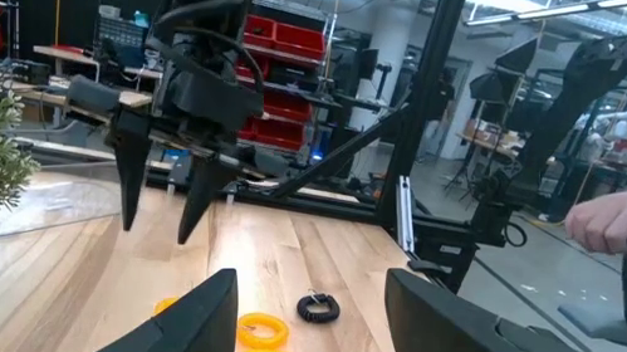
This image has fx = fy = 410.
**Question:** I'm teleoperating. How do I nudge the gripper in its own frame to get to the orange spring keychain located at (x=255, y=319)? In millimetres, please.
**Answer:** Left: 34 mm; down: 187 mm; forward: 264 mm

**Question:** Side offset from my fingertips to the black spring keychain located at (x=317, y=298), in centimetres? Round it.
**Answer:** Right: 4 cm

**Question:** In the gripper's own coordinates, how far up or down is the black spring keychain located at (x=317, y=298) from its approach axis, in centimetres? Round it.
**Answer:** Down: 20 cm

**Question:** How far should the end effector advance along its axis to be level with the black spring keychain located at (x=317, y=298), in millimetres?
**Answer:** 323 mm

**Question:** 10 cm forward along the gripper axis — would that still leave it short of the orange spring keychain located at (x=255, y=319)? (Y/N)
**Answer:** Y

